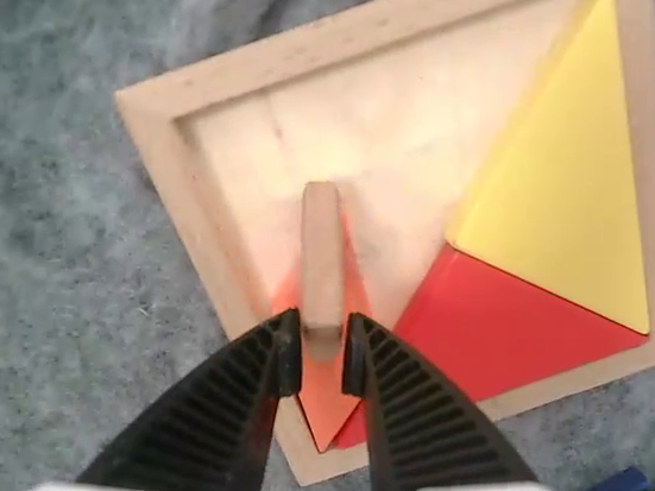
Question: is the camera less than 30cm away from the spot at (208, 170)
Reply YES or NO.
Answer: YES

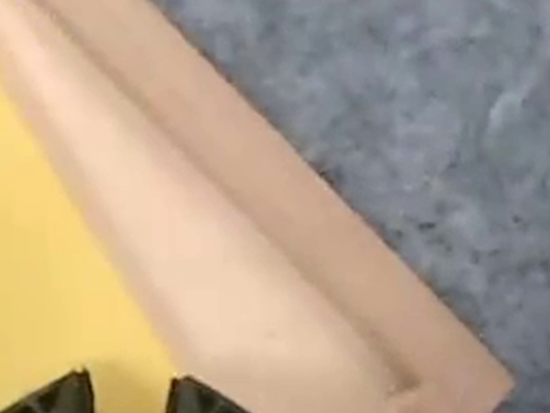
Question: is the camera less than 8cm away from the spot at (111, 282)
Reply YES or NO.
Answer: NO

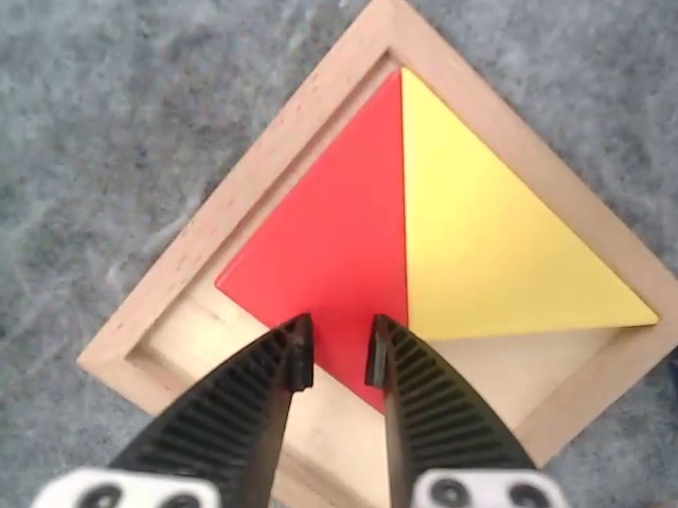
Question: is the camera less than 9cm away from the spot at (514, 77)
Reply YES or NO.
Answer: NO

